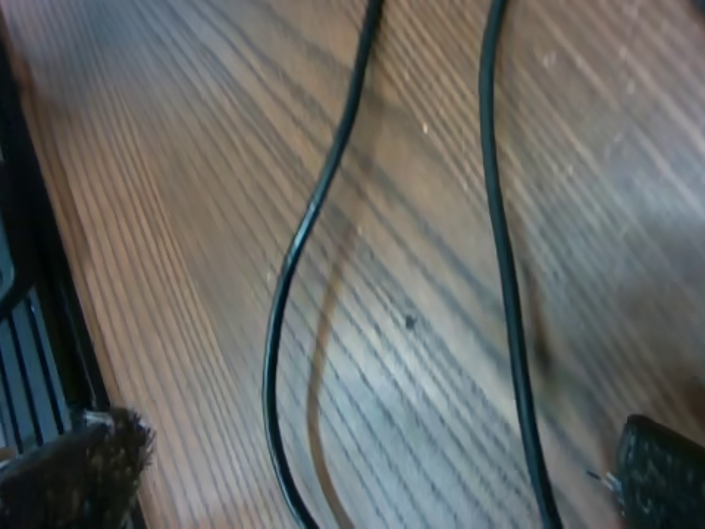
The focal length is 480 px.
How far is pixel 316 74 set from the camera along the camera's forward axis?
18.4 centimetres

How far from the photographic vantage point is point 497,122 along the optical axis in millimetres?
142

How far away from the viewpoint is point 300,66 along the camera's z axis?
189mm

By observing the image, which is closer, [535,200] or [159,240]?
[535,200]

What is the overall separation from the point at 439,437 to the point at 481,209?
0.236 feet

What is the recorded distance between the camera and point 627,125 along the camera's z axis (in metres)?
0.121

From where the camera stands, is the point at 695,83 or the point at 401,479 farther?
the point at 401,479

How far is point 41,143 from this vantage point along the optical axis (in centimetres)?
30.6

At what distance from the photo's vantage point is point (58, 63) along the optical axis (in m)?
0.301

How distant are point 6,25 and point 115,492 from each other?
0.387m

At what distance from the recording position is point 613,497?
119 millimetres

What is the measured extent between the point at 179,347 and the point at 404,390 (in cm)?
11.5

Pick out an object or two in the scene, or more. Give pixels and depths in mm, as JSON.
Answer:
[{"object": "black rail", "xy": [43, 228], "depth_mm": 285}]

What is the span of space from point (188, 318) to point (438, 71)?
14.8cm

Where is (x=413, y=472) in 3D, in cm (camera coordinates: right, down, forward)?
(2.0, 6.7, 15.1)

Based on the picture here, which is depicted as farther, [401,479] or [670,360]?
[401,479]

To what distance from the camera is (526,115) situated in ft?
0.450

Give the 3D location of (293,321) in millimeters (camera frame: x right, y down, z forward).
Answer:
(-22, 21, 184)
